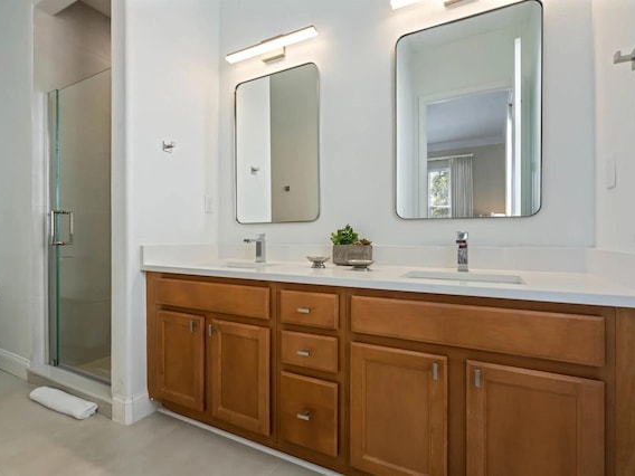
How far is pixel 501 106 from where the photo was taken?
1.67 metres

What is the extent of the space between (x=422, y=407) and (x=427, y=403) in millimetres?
25

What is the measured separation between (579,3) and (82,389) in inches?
125

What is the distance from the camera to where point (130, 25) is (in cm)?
189

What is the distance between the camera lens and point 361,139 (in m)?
1.97

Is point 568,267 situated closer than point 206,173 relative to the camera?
Yes

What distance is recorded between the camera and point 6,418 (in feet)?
6.37

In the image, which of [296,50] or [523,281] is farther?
[296,50]

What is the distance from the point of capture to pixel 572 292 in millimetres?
1014

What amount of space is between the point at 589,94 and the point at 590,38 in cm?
23

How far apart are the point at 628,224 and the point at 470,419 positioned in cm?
80

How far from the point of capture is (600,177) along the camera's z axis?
1416 mm

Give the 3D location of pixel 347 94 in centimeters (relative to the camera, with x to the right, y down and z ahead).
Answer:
(16, -80, 201)

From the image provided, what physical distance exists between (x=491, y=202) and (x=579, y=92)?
554 millimetres

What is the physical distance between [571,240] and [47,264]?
3.06 m

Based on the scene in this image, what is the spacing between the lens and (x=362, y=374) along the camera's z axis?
133cm

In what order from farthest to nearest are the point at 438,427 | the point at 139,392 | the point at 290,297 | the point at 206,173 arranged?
the point at 206,173 → the point at 139,392 → the point at 290,297 → the point at 438,427

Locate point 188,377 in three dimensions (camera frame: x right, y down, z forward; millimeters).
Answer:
(-652, 702, 1819)

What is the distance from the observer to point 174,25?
2.14 m

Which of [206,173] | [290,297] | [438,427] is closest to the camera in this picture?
[438,427]

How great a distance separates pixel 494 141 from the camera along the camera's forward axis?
5.52 feet

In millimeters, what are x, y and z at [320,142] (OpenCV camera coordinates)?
(15, -555, 2094)
